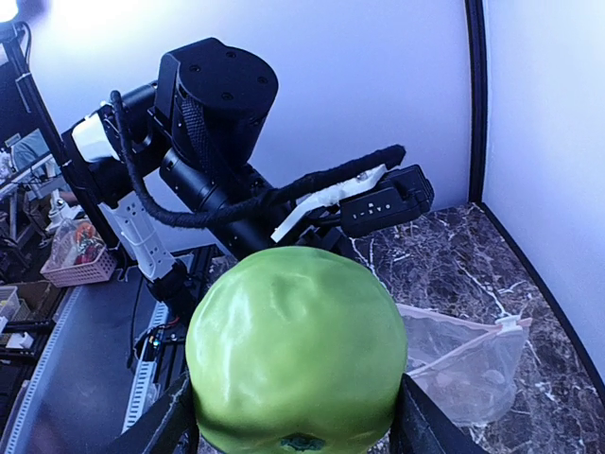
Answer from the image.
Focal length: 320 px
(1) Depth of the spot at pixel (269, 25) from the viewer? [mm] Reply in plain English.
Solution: Somewhere near 549 millimetres.
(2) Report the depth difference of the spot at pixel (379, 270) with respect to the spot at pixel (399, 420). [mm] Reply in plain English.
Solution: by 573 millimetres
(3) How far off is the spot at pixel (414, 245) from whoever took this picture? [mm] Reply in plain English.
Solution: The depth is 690 millimetres.
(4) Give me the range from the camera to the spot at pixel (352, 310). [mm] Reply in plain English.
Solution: Estimated at 82 millimetres.
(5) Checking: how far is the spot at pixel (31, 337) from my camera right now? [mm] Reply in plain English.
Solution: 712 millimetres, roughly.
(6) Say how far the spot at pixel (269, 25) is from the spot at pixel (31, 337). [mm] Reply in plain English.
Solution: Close to 1047 millimetres.
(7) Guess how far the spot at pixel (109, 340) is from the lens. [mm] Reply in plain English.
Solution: The depth is 666 millimetres.
